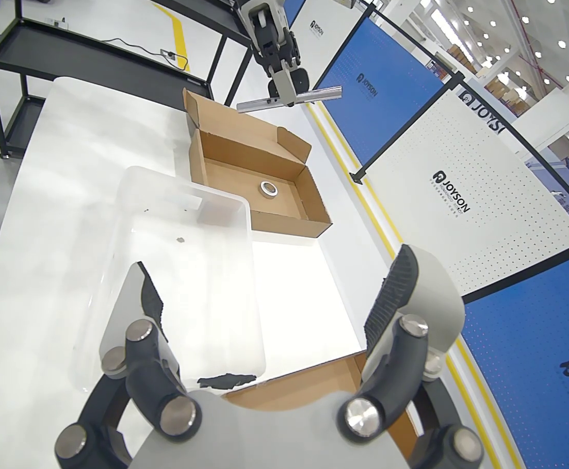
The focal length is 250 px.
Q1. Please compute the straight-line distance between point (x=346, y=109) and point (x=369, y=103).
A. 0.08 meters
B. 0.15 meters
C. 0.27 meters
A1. C

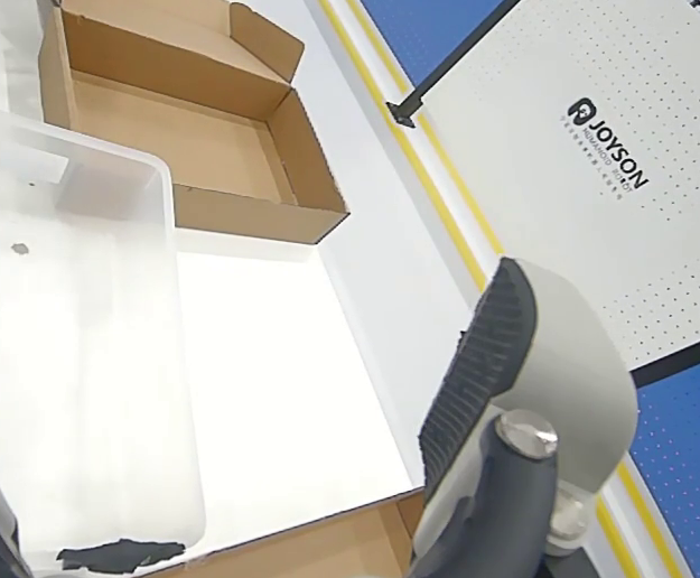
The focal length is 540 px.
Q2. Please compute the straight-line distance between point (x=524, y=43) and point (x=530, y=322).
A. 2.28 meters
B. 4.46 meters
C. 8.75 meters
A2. A

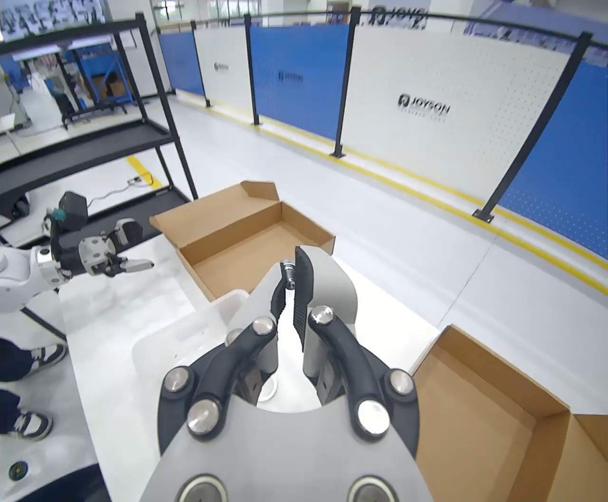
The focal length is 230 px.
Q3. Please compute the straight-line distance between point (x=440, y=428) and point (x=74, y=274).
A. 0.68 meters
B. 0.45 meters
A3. A

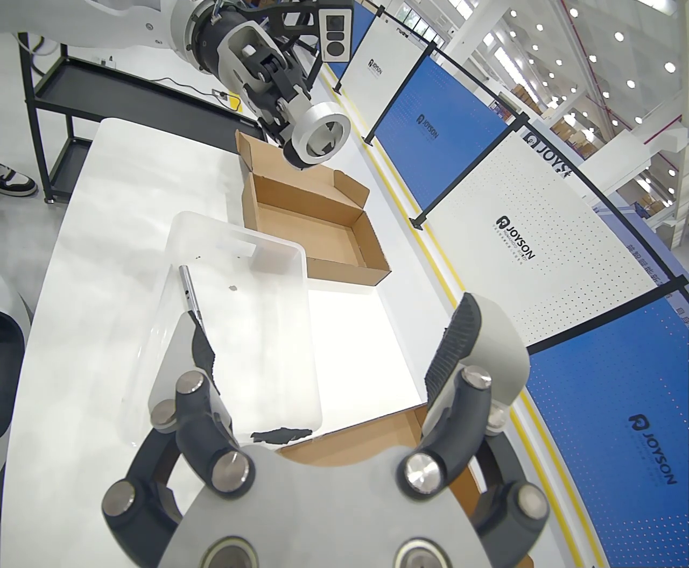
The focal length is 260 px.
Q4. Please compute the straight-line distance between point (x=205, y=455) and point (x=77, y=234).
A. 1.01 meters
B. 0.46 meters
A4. B

